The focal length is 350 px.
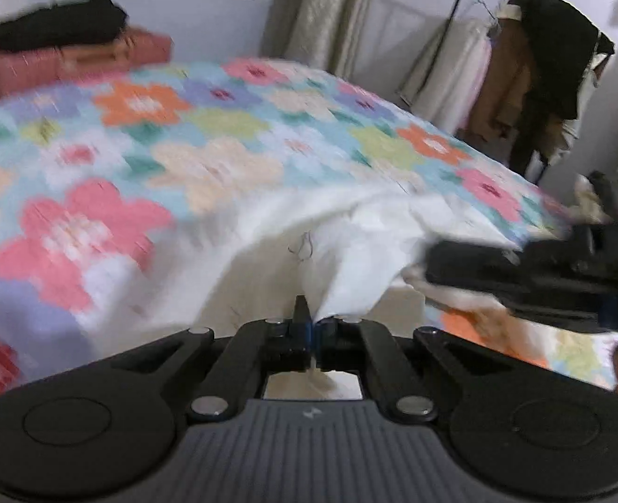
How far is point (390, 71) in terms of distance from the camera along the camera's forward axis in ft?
4.589

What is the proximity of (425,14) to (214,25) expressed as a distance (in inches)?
34.83

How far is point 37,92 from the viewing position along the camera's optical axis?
0.443 meters

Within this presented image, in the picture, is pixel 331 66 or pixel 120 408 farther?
pixel 331 66

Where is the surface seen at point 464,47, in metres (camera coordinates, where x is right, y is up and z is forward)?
(0.485, 0.628, 0.875)

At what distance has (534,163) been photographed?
1.004m

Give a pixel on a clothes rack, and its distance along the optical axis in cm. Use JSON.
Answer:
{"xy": [535, 68], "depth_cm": 82.1}

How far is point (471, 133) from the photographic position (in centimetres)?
101.5

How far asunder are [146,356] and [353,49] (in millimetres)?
1493

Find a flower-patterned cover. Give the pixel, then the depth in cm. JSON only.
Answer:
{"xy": [140, 143], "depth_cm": 41.3}

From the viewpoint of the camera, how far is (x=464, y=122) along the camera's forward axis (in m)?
1.005

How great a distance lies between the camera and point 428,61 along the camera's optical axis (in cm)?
109.9

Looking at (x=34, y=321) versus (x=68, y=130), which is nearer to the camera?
(x=34, y=321)

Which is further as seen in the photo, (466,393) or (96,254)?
(96,254)

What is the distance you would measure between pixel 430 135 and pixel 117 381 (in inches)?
32.30

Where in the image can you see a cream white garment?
[328,243]

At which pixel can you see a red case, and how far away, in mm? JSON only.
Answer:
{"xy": [70, 59], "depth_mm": 485}

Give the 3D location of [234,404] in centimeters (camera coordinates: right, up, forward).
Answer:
(-1.5, -3.0, 6.4)

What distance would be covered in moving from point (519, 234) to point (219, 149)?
494 millimetres

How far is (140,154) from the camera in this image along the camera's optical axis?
39.3 cm

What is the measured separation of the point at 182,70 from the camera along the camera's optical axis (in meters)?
0.667
